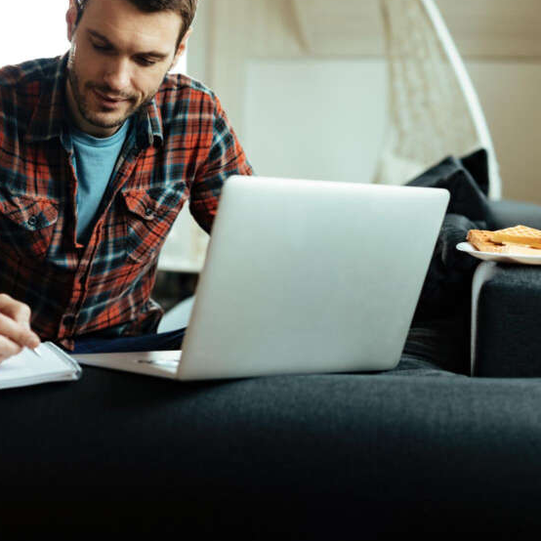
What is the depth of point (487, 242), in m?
1.474
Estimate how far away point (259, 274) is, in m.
1.062
